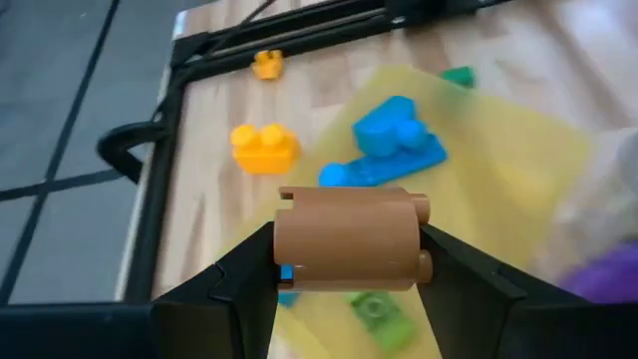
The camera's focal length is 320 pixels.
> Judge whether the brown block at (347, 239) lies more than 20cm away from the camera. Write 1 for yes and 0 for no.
0
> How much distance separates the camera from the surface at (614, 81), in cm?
32.7cm from the camera.
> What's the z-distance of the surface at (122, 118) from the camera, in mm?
It's about 1846mm away.
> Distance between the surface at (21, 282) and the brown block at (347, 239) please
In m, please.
Around 1.984m.
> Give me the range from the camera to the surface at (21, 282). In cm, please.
Close to 145.5cm.
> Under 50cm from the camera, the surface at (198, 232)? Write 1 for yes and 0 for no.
1
